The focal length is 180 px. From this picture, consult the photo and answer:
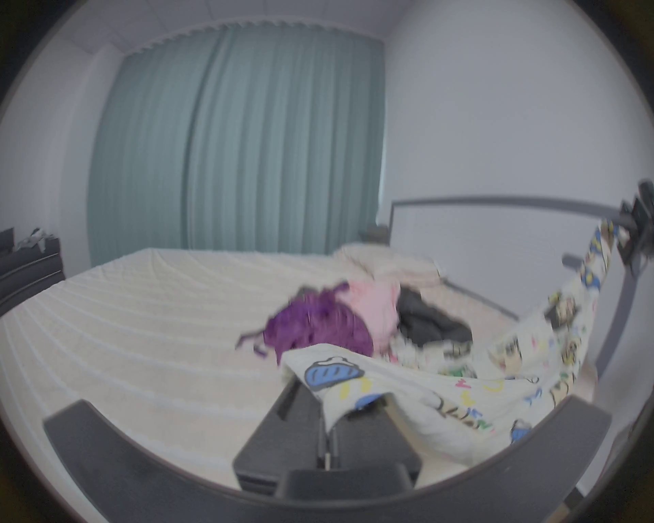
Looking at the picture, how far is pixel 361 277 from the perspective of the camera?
828 mm

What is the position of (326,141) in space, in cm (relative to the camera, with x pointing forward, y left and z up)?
(136.0, -0.2, 104.9)

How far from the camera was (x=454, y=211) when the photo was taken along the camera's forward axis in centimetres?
76.6

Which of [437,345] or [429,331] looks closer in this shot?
[437,345]

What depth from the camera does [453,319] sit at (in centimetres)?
37.0

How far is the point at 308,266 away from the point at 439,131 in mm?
1142

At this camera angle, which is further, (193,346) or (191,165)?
(191,165)

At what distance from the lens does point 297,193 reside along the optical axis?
142.9 centimetres

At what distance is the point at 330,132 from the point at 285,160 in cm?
46.9

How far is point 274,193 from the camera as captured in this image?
4.564 feet

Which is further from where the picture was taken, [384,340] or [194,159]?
[194,159]

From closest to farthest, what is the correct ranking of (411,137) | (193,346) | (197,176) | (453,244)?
(193,346), (453,244), (411,137), (197,176)

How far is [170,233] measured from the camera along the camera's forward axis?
1.249m

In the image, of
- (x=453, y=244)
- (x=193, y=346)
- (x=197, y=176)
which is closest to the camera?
(x=193, y=346)

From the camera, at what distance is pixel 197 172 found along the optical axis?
120.5 centimetres

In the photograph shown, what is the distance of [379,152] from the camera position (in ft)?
4.956

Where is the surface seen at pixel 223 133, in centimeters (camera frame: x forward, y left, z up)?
(116.8, 87.2, 108.4)

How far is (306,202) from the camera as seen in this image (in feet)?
4.811

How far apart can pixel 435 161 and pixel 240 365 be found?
4.285 ft

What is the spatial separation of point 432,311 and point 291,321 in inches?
12.73

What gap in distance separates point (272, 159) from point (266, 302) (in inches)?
50.25

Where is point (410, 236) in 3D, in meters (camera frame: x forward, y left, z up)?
(1.127, -0.575, 0.168)

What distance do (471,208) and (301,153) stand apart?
4.255 ft
